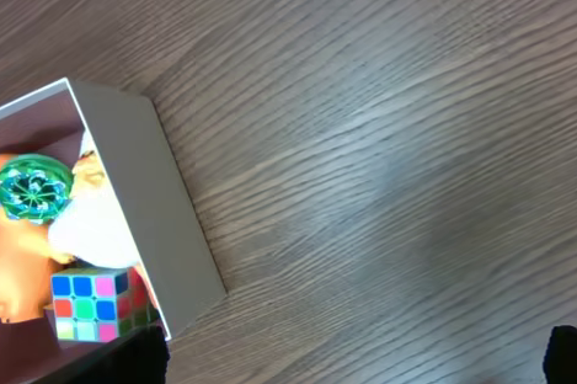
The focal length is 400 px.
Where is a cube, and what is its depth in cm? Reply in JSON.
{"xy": [102, 307], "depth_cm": 31.8}
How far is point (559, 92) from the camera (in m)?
0.310
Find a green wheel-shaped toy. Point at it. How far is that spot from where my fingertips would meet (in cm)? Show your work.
Where the fingertips would meet: at (348, 349), depth: about 9.5 cm
Green wheel-shaped toy: at (35, 180), depth: about 30.5 cm
Forward = object depth - fingertip depth = 30.5 - 9.5 = 21.0 cm
Right of the fingertips: about -24.3 cm
Down from the fingertips: about -5.2 cm
Distance = sqrt(forward^2 + right^2 + down^2) = sqrt(21.0^2 + (-24.3)^2 + (-5.2)^2) = 32.5 cm
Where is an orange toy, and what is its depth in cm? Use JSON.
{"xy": [17, 261], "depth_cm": 31.7}
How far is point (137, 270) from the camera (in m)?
0.336
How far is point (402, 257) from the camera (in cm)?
34.0
